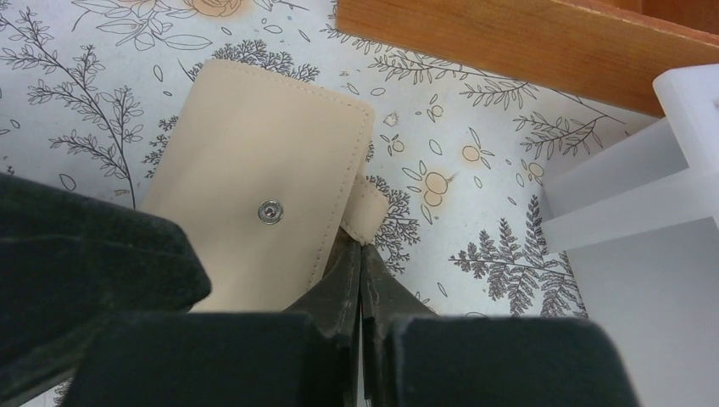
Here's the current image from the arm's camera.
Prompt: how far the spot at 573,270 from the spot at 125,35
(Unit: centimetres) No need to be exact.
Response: Estimated: 23cm.

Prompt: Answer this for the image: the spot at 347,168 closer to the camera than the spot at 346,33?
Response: Yes.

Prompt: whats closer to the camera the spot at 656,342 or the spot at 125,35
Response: It's the spot at 656,342.

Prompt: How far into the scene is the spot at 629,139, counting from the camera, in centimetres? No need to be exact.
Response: Somewhere near 13cm.

